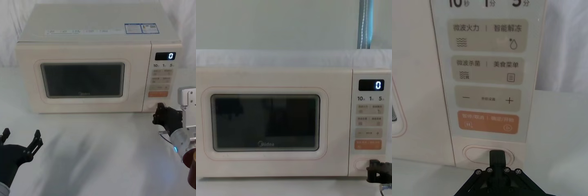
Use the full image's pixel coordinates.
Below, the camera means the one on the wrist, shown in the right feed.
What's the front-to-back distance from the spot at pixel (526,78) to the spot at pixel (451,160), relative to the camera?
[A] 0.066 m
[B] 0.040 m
[A]
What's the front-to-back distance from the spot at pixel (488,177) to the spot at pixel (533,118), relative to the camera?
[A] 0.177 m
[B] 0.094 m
[A]
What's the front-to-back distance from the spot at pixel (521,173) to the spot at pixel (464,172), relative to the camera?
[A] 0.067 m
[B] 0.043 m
[A]
